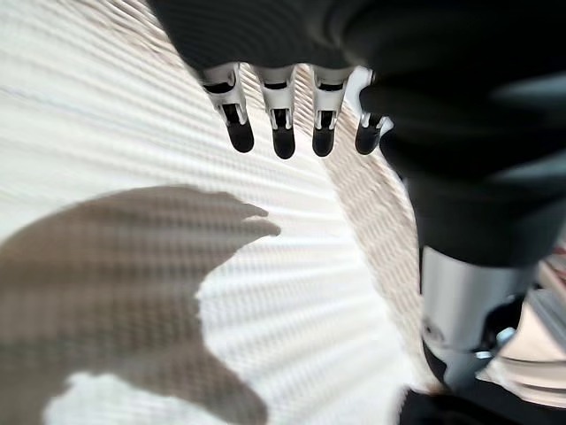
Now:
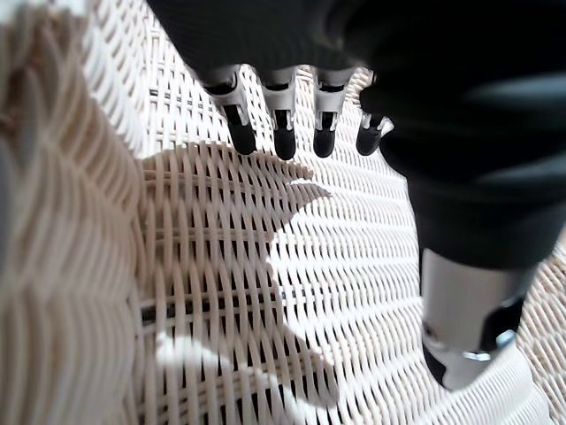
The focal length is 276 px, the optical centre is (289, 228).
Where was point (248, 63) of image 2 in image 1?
on the gripper
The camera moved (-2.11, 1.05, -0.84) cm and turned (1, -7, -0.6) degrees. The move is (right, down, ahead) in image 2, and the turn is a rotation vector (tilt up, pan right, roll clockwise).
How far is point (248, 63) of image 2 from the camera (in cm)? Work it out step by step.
Match in image 1: it moves with the camera, so can't triangulate
Depth by eye ≈ 7.8 cm
